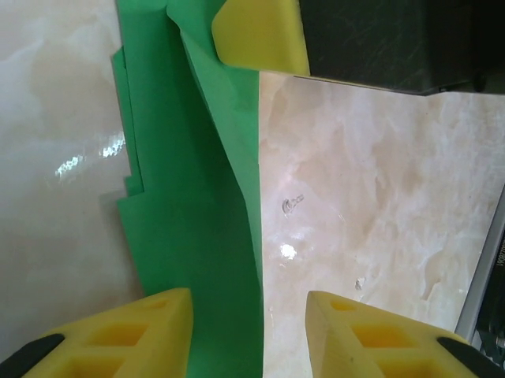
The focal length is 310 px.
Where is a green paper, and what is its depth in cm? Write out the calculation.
Pixel: (186, 226)
Endpoints: (119, 206), (235, 176)
Size in pixels = sqrt((235 - 119)^2 + (206 - 176)^2) = 120 px
Physical size ≈ 4.0 cm
Depth = focal length * physical size / size in pixels = 310 * 4.0 / 120 = 10.3 cm
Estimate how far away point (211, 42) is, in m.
0.106
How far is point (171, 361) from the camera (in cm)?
7.3
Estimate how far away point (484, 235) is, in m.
0.314
